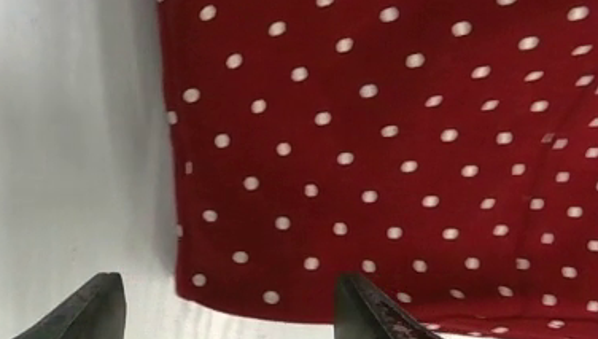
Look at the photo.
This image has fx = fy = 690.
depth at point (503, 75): 18 cm
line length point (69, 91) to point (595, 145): 14 cm
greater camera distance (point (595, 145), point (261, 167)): Point (595, 145)
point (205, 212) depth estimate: 17 cm
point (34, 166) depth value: 16 cm
